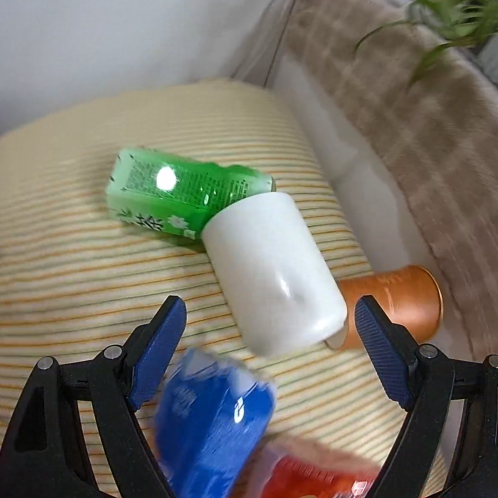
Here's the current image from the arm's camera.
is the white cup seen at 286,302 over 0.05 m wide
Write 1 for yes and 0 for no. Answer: 1
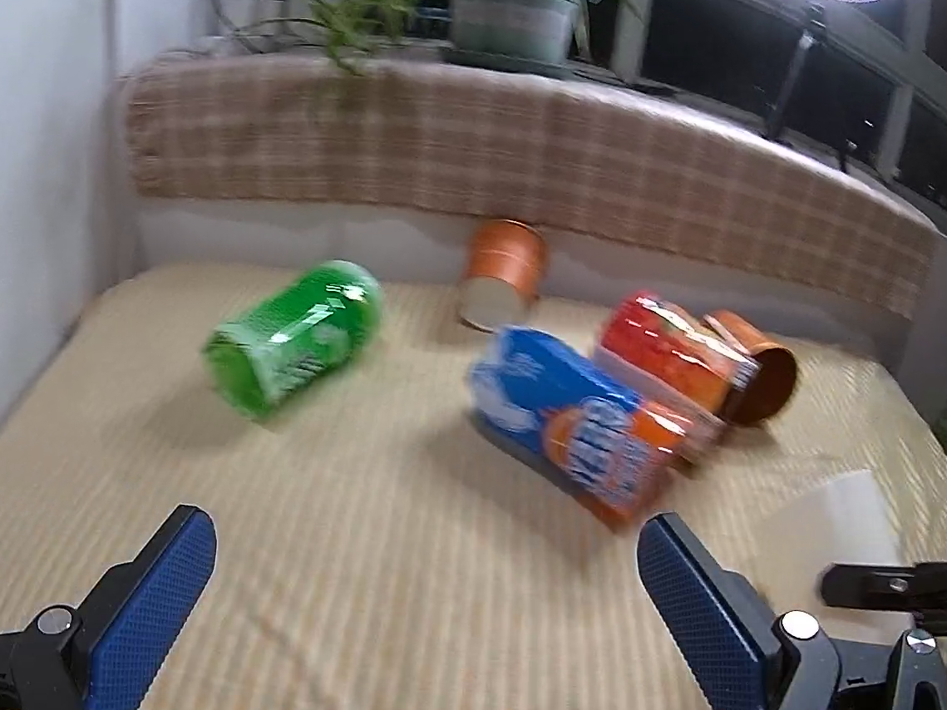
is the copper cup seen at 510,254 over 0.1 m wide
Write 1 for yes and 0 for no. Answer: 0
